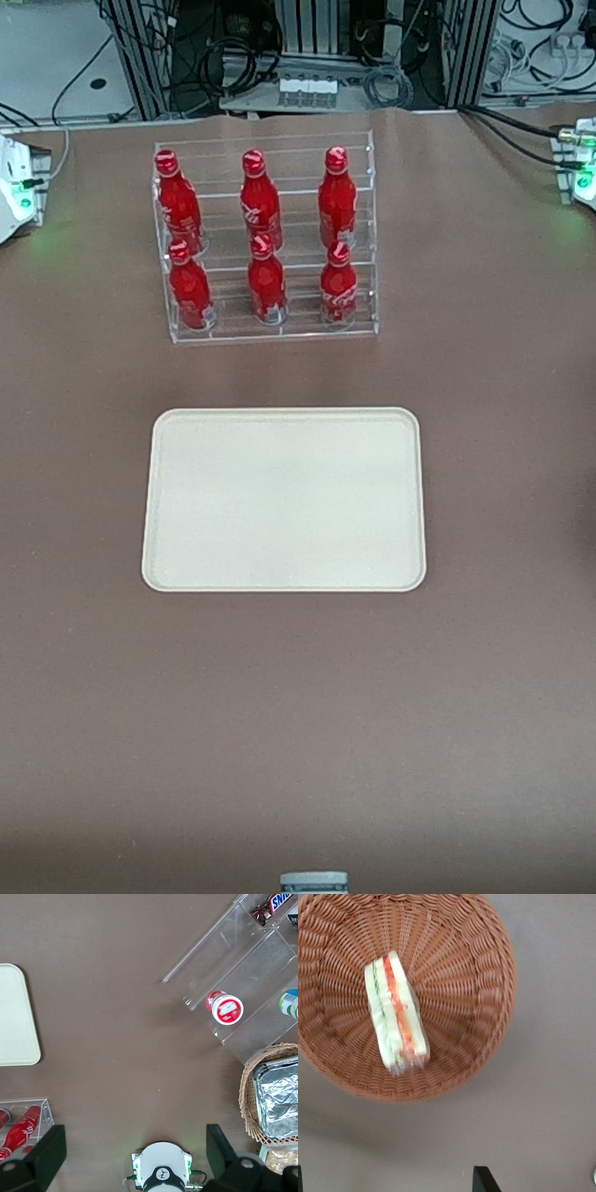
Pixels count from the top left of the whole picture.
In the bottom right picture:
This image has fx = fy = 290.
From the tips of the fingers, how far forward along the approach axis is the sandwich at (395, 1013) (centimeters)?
Around 17.5 cm forward.
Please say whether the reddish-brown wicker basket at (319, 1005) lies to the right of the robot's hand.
No.
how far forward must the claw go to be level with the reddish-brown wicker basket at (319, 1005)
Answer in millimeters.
Around 269 mm forward.
